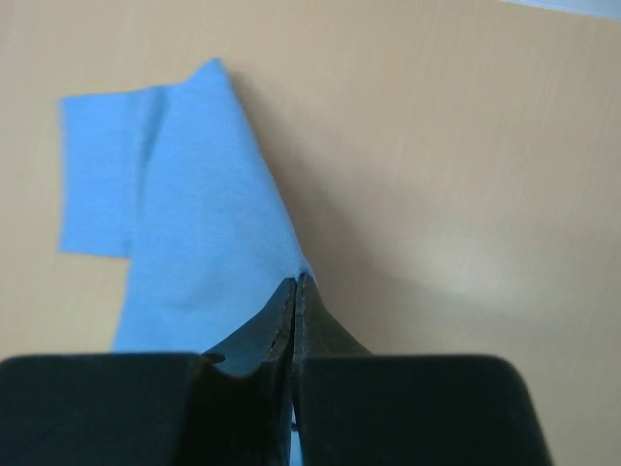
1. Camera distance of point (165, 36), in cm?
Maybe 26.6 cm.
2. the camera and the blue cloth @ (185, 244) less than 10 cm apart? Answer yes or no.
No.
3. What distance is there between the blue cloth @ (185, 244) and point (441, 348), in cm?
Just about 16.6 cm.
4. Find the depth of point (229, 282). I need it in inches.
Around 9.0 in.
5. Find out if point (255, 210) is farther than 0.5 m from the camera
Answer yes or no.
No.
